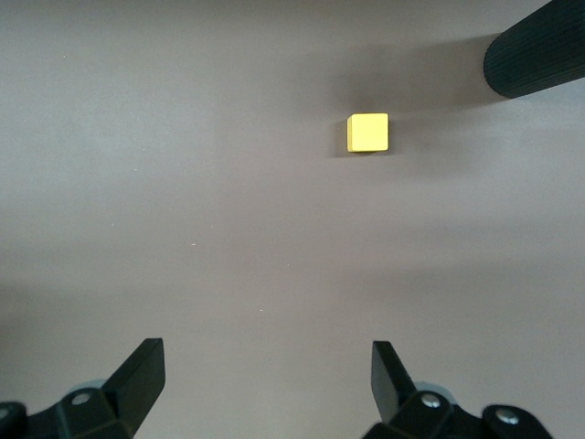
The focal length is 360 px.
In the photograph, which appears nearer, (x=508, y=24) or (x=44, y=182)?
(x=508, y=24)

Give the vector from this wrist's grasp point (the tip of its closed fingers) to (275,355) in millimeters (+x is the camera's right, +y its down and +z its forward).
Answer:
(-21, 164, 425)

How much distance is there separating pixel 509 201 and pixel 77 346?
29.21 inches

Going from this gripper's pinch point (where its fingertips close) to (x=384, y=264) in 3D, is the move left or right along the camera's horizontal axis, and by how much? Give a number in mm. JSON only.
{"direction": "right", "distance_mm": 154}

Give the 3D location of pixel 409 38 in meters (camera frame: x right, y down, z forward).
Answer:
(0.168, -0.266, 0.513)

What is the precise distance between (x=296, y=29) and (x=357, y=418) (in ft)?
2.08

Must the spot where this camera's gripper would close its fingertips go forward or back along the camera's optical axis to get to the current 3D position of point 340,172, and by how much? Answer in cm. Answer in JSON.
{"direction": "forward", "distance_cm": 37.9}

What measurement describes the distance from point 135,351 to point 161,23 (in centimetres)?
52.4

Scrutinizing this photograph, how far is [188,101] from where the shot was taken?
52.8 cm

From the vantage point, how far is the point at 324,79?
20.58 inches

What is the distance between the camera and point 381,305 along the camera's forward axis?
0.57 meters

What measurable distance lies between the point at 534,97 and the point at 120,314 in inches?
28.83

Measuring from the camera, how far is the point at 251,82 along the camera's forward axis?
0.52 meters

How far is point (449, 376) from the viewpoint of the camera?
0.59 meters

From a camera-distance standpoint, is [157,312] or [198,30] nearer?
[198,30]

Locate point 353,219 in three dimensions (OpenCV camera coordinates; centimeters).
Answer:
(9.1, -0.3, 55.4)

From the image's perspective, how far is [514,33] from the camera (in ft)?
1.47

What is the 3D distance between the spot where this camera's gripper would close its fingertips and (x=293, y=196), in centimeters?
39.7

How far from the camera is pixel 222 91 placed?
0.53 metres

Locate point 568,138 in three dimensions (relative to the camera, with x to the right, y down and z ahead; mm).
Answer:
(417, -126, 534)

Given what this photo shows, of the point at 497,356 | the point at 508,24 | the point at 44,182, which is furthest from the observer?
the point at 497,356

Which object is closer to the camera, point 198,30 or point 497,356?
point 198,30

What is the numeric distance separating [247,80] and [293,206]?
20.0 centimetres

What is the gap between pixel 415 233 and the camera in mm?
557

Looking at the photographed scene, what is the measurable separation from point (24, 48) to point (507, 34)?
685 mm

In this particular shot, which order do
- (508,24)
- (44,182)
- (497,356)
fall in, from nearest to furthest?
(508,24)
(44,182)
(497,356)

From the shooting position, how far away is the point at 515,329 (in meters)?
0.58
